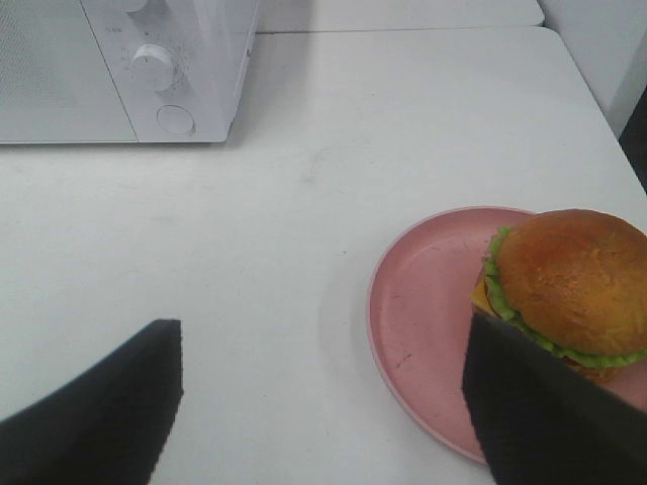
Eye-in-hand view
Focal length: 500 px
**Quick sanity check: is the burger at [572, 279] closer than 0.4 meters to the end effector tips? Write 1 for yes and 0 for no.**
1

